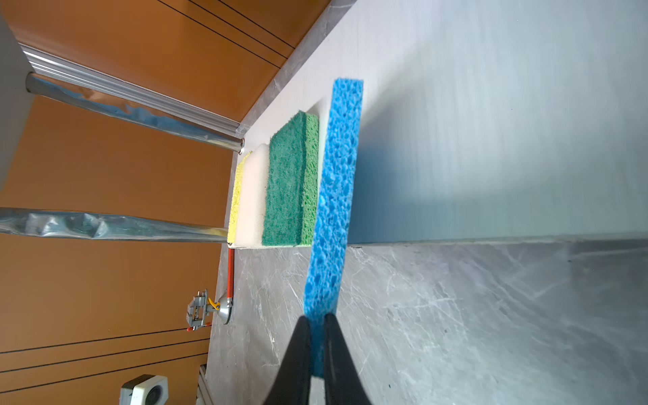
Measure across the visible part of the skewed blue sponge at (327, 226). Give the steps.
Real span ≈ 1.5 cm
Edge pixels: (315, 225), (348, 229)
Apparent span = √((348 - 315)² + (229 - 225)²) = 33 px
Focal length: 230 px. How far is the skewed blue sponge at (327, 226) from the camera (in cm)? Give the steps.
Distance = focal length × real span / apparent span = 230 × 1.5 / 33 = 10.5 cm
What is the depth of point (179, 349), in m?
0.67
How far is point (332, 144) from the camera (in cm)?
11.0
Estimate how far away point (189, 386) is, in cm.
66.7
